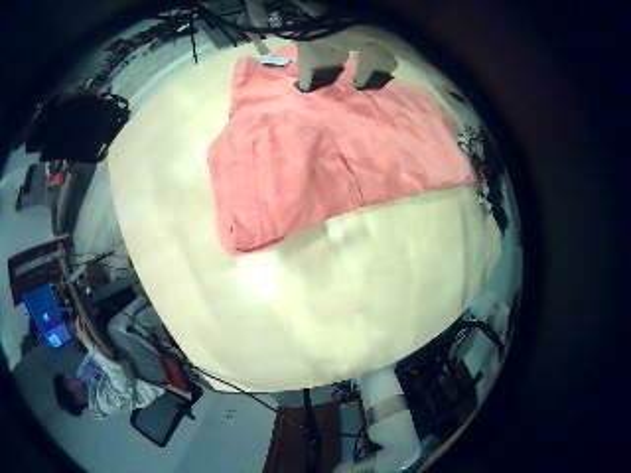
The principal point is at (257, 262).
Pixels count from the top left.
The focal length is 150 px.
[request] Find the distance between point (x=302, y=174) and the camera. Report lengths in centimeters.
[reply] Looks like 13 centimeters.
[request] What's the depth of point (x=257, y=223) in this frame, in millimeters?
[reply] Estimated at 142 millimeters.
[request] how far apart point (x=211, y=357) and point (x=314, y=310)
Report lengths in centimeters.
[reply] 25 centimeters or so.
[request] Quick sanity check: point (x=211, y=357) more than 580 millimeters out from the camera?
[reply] No.
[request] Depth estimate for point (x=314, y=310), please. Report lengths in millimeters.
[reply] Roughly 208 millimeters from the viewpoint.
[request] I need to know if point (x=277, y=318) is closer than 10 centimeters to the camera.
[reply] No.
